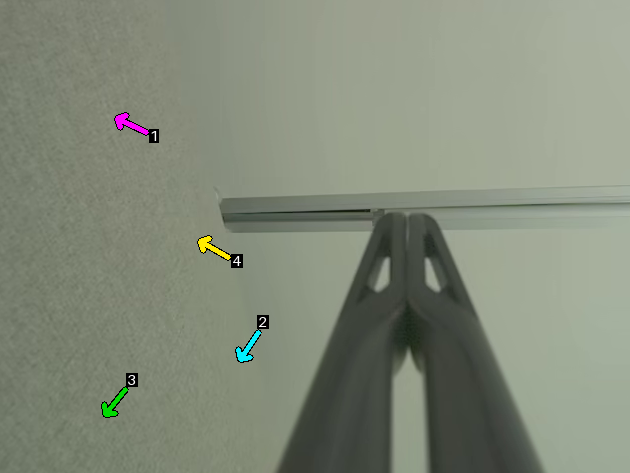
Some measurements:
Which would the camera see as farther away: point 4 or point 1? Point 4.
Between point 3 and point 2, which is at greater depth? Point 2.
